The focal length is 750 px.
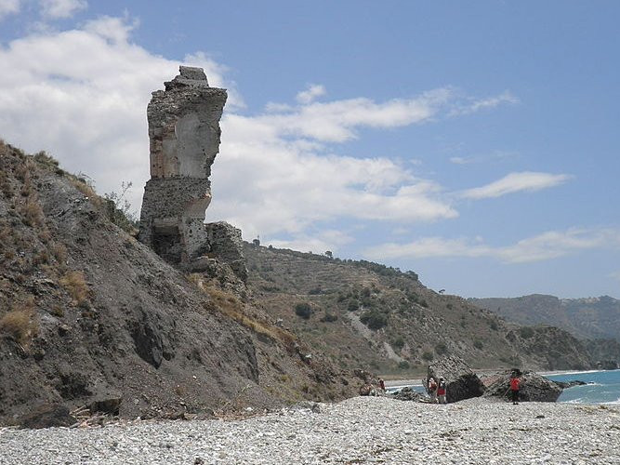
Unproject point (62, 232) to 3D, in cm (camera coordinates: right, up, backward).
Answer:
(-600, -1, -1818)

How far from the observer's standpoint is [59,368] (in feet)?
47.1

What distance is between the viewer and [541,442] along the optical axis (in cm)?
1445

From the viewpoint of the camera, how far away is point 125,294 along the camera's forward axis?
17.8 m

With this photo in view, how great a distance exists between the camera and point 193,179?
26.2m

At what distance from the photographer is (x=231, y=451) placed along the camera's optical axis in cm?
1126

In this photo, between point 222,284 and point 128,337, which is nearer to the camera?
point 128,337

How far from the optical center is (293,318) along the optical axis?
7350cm

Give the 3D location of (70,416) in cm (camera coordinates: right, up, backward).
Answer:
(-417, -319, -1302)

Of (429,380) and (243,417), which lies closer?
(243,417)

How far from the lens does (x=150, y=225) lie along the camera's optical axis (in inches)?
1025

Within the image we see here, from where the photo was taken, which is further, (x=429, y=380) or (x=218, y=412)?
(x=429, y=380)

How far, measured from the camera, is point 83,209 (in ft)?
62.8

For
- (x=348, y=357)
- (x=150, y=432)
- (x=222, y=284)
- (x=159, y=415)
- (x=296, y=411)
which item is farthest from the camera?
(x=348, y=357)

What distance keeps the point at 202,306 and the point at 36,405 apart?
899 centimetres

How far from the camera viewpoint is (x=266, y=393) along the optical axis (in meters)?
19.9

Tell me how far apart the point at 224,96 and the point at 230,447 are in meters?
17.4

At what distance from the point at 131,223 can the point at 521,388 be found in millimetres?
17527

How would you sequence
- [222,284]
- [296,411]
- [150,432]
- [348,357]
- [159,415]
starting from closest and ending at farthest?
[150,432]
[159,415]
[296,411]
[222,284]
[348,357]

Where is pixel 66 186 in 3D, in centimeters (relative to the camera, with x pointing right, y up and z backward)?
(-641, 121, -1971)

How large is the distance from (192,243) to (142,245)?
4006 millimetres

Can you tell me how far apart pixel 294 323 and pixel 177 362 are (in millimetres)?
54501

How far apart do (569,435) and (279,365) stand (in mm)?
10296
